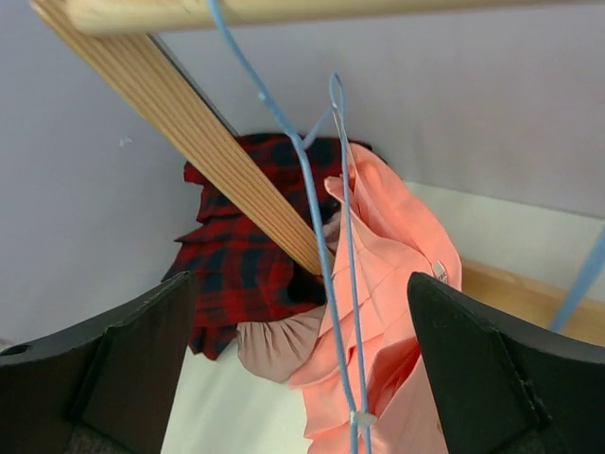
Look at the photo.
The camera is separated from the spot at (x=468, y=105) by 0.50 meters.
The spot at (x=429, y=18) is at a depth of 0.42 meters.
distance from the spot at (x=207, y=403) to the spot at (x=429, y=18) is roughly 0.71 meters
